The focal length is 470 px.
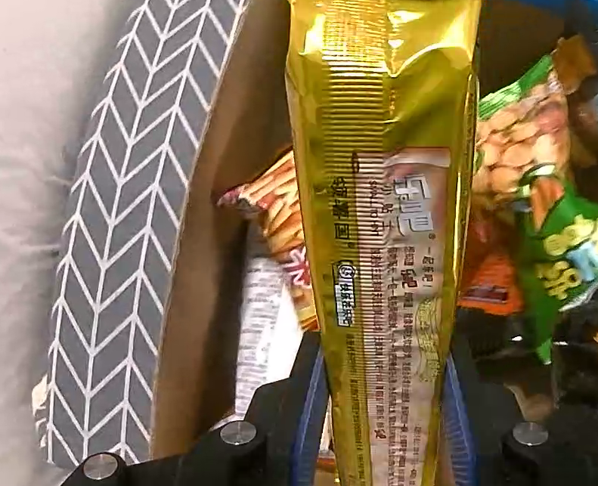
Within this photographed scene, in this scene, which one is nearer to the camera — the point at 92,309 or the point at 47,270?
the point at 92,309

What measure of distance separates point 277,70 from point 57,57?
1.703 feet

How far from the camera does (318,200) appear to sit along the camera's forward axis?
8.3 centimetres

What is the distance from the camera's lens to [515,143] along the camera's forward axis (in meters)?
0.180

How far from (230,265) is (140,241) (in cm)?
7.6

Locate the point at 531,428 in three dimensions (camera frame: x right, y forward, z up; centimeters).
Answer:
(4.0, 7.1, -3.4)

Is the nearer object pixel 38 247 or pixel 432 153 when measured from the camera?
pixel 432 153

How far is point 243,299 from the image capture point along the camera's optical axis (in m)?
0.246

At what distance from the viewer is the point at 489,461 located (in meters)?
0.068

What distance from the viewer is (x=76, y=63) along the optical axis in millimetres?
616

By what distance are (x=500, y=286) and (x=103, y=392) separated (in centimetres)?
24.8

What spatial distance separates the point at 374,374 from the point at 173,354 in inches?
4.40

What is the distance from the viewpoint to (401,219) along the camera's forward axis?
81mm

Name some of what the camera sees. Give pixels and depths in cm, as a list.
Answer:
- open cardboard box (202,201): 20.0 cm
- long gold snack packet (391,201): 7.9 cm
- orange noodle packet (270,208): 20.5 cm
- grey chevron-patterned table (119,186): 29.9 cm
- green snack bag (572,239): 16.7 cm

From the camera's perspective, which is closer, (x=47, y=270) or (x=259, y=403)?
(x=259, y=403)

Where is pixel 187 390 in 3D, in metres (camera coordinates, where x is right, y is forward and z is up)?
(-0.053, 0.206, -0.068)

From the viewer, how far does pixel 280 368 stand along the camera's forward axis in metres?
0.218

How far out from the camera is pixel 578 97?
191 mm
